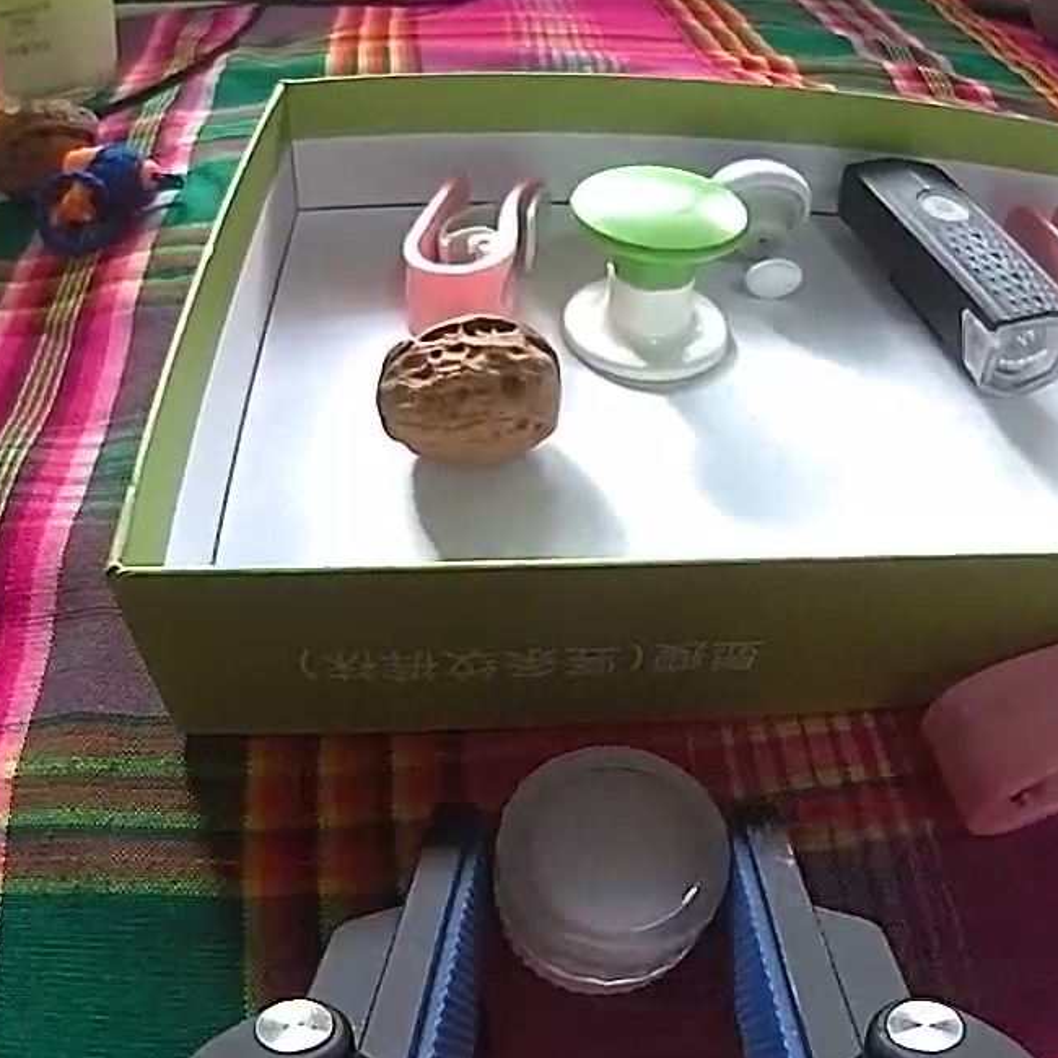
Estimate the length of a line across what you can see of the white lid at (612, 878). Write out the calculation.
Actual size ≈ 2.9 cm
Opposite edges: (612, 747), (612, 990)
Size in the image = 990 - 747 = 243 px
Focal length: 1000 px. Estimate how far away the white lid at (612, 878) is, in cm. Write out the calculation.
Distance = focal length * actual size / size in the image = 1000 * 2.9 / 243 = 11.9 cm
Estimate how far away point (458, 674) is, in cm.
12.7
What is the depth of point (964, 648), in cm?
13.4
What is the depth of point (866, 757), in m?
0.14
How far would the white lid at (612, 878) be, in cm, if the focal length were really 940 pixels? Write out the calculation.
Distance = focal length * actual size / size in the image = 940 * 2.9 / 243 = 11.2 cm
